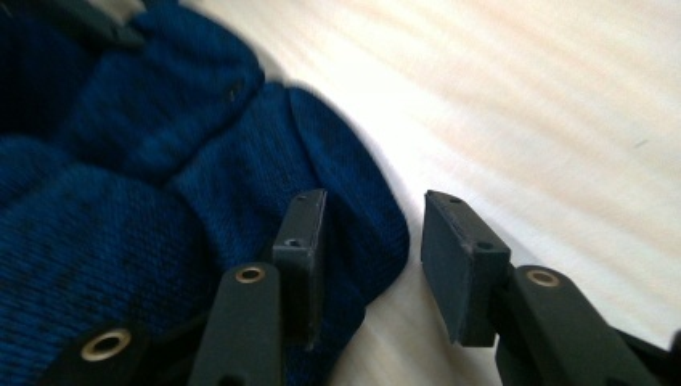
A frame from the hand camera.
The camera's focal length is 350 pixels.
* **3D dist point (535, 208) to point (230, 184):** 10 cm
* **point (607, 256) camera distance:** 11 cm
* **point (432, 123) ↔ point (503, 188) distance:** 4 cm
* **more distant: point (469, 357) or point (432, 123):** Point (432, 123)
